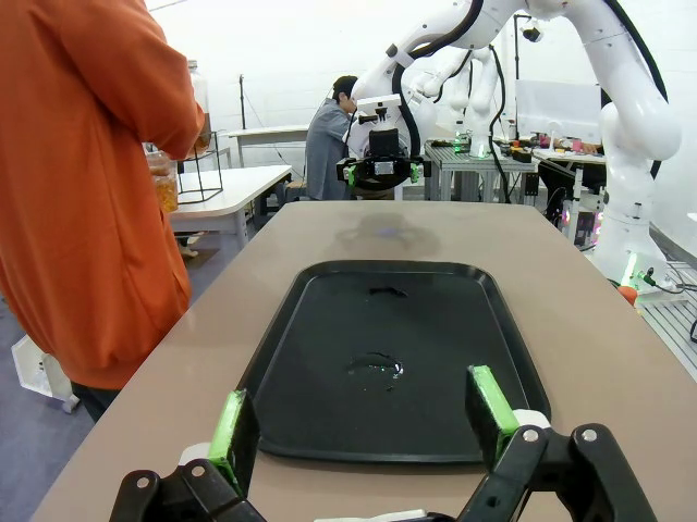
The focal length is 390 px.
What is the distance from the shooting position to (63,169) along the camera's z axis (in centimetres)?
32.1

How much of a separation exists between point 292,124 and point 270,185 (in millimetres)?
3077

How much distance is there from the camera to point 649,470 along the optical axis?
233mm

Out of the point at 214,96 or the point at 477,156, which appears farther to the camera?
the point at 214,96

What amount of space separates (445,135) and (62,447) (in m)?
3.152

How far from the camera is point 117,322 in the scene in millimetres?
406

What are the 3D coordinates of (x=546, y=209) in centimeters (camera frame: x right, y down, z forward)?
(141.9, -55.1, 269.1)

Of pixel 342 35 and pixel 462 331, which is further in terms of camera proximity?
pixel 342 35

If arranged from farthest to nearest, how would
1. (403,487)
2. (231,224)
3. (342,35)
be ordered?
(342,35) → (231,224) → (403,487)

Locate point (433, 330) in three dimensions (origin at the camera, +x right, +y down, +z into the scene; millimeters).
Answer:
(85, 53, 428)

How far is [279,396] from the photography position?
337mm

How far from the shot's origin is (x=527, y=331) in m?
0.421

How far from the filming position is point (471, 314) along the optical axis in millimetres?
454

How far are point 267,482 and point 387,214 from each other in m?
0.647

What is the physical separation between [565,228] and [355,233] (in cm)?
225.9

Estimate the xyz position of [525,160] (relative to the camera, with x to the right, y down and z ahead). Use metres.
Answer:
(1.099, -0.799, 2.328)

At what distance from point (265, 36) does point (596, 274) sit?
4067 millimetres

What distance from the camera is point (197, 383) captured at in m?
0.351

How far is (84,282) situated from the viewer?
1.237ft

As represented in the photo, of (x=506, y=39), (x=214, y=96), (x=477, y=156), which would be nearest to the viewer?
(x=477, y=156)

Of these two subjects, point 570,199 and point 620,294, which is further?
point 570,199

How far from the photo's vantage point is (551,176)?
249.4 centimetres

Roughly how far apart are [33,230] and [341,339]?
0.367m
